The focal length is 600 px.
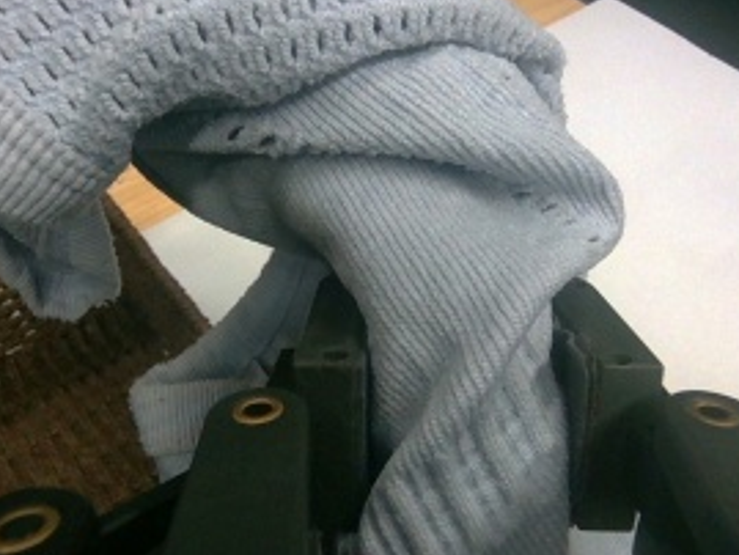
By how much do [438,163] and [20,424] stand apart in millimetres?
318

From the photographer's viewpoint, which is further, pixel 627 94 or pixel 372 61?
pixel 627 94

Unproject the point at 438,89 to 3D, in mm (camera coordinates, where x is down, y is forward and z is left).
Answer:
(-27, 86, -10)

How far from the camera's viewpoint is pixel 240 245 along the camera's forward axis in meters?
0.402

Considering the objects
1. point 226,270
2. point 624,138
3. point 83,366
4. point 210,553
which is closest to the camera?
point 210,553

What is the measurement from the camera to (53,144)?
0.254ft

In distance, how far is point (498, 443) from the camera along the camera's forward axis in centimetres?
8.0

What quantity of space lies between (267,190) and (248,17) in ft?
0.083

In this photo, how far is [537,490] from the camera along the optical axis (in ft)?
0.264

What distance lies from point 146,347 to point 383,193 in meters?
0.299

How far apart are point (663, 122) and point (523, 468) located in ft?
1.680

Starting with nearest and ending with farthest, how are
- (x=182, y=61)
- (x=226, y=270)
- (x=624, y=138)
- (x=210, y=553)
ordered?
(x=210, y=553), (x=182, y=61), (x=226, y=270), (x=624, y=138)

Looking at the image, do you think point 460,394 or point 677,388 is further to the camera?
point 677,388

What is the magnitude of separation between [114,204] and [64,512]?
0.224 metres

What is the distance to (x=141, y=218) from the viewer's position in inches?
16.32

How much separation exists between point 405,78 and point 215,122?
0.028 metres

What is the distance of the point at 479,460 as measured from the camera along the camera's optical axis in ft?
0.262

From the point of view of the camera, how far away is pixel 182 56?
3.09 inches

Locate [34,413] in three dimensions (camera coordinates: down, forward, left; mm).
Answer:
(73, 325, 180)

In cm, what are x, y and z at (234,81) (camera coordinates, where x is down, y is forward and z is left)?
(-2.6, 8.2, 1.8)

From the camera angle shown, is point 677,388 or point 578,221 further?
point 677,388

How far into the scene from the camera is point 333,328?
0.286 feet

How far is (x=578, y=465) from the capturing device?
0.080 metres
